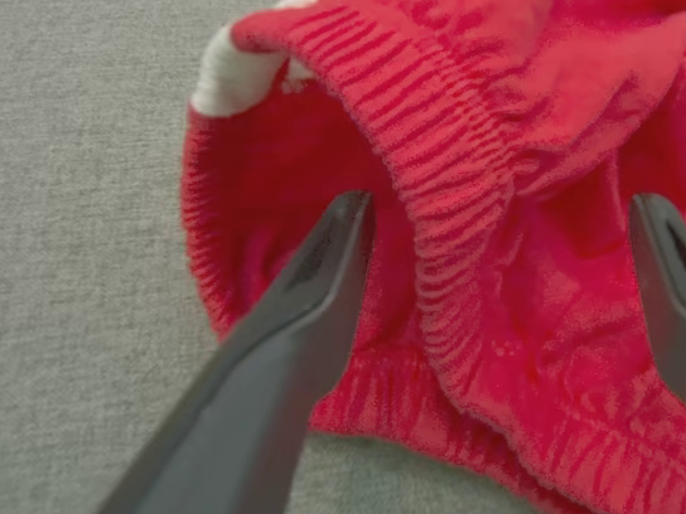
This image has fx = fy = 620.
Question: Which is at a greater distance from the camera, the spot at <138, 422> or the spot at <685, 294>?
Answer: spot at <138, 422>

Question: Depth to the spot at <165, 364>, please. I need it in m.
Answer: 0.147

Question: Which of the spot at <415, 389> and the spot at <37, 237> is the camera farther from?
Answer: spot at <37, 237>

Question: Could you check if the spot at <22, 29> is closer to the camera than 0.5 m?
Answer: Yes

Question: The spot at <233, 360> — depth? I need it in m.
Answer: 0.078

